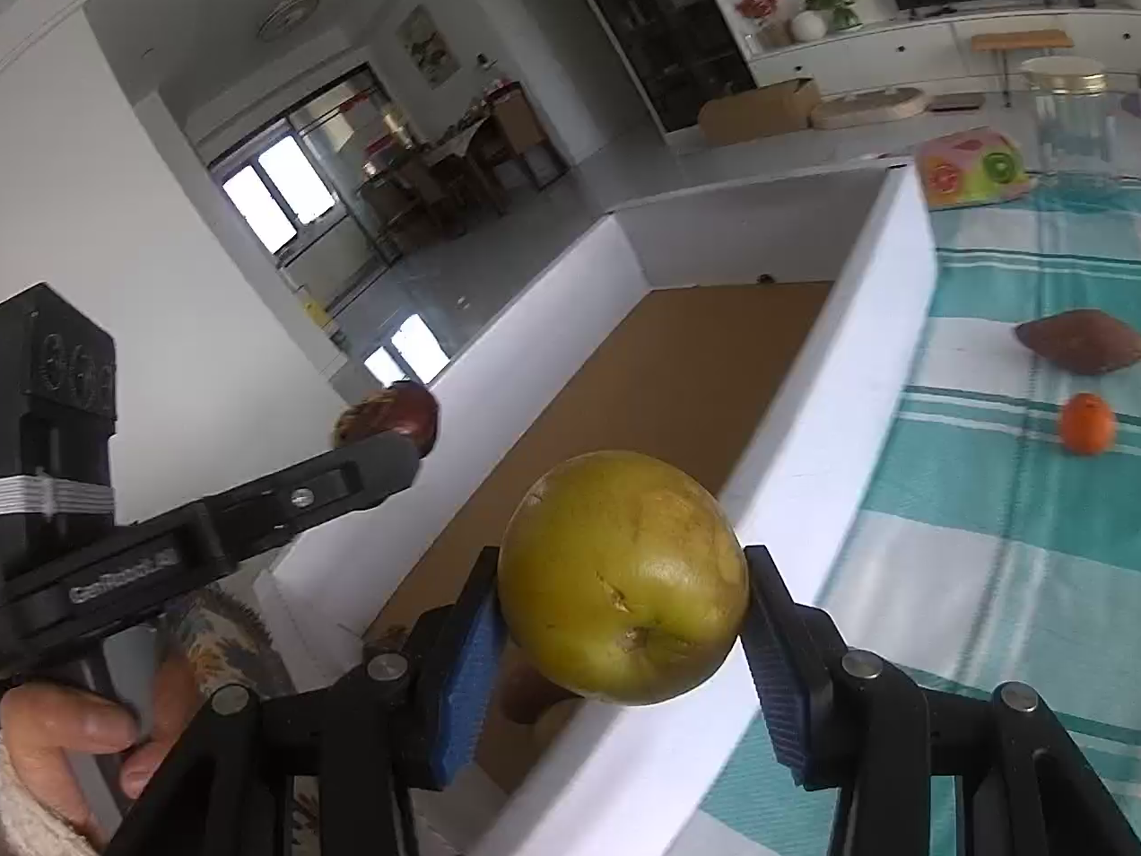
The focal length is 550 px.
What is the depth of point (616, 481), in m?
0.095
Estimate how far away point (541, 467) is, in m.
0.437
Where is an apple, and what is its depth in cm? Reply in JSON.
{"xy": [620, 560], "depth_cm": 8.6}
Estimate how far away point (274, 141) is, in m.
3.932
